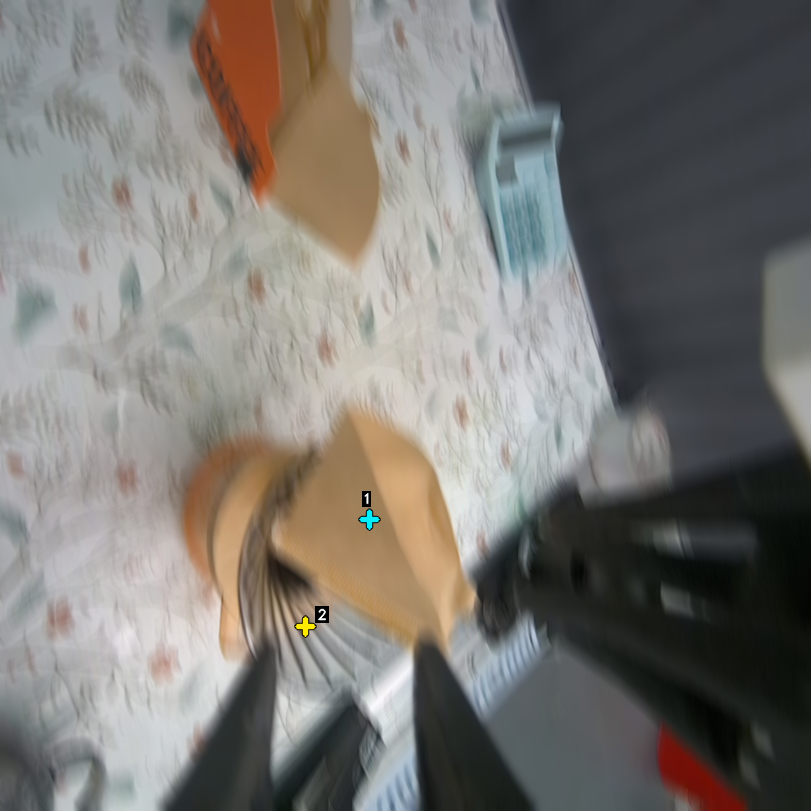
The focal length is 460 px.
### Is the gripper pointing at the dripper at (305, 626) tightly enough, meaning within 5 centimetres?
no

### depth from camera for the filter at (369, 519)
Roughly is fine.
19 centimetres

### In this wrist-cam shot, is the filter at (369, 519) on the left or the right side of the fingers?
right

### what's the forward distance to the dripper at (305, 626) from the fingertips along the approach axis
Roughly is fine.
10 centimetres

